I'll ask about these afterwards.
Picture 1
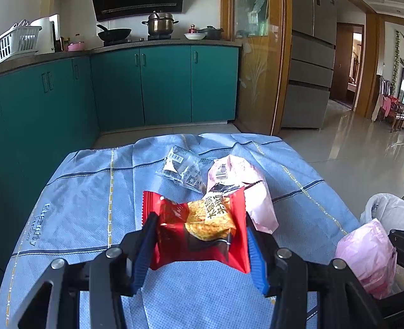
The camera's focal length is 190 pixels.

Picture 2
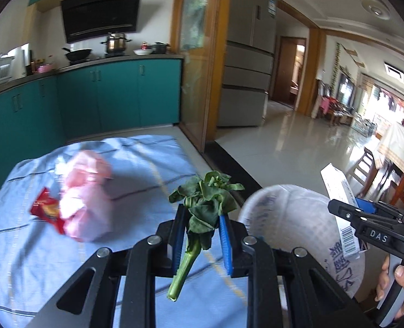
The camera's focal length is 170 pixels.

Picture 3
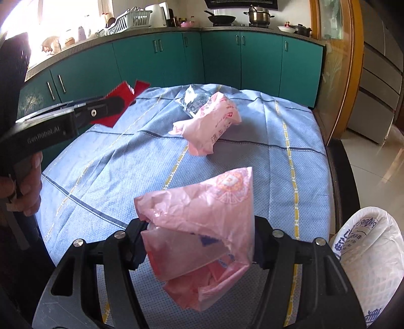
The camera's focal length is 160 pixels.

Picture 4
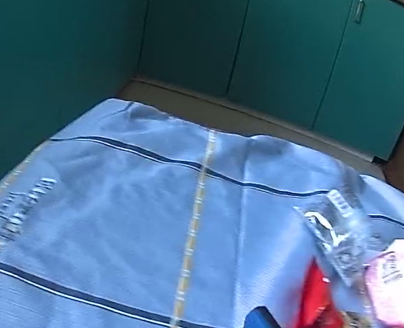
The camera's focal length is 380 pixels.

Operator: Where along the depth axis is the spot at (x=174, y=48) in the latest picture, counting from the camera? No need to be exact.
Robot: 168 cm
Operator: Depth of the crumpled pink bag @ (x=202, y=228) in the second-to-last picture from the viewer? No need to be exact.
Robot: 7 cm
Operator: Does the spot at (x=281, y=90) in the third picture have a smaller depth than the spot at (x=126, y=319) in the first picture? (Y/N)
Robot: N
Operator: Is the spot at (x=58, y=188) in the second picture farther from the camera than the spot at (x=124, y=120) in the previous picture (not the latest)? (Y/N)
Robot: N
